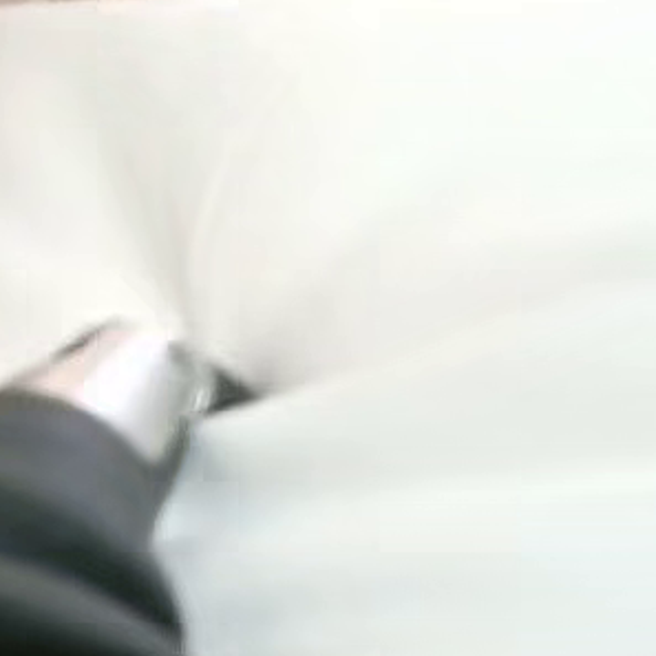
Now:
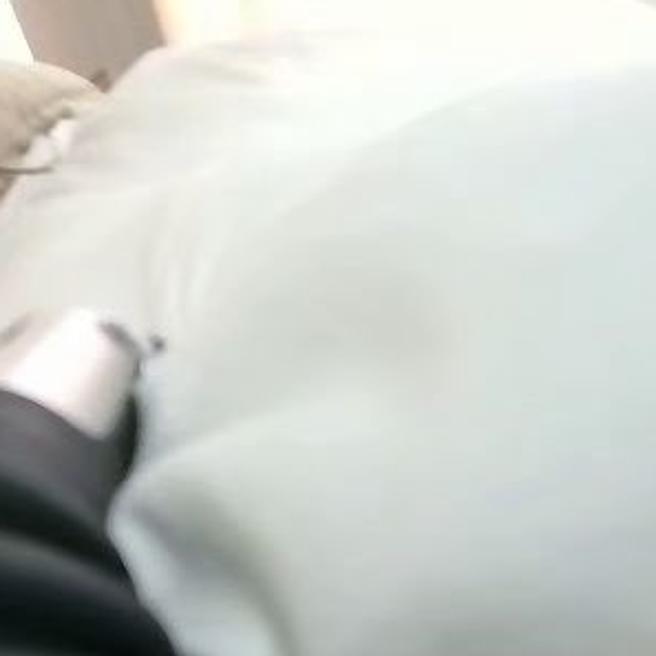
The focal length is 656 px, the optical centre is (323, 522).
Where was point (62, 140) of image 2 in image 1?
[73, 20]
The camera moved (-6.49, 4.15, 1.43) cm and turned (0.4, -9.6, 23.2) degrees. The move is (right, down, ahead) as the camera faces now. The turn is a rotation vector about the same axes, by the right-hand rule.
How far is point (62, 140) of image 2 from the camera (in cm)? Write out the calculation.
Same point in image 1: (73, 20)
Lens distortion: small
With the camera's turn undone = (73, 20) rotated by (-0.4, 9.6, -23.2) degrees = (30, 169)
Disparity in x = 30 - 62 = -32 px
Pixels from centre = 30 - 323 = -293 px
Depth = (focal length * move right - pixels from centre * move ahead) / disparity = (656 * (-6.49) - (-293) * 1.43) / (-32) = (-4257.44 - (-418.99)) / (-32) = -3838.45 / (-32) = 120.0 cm
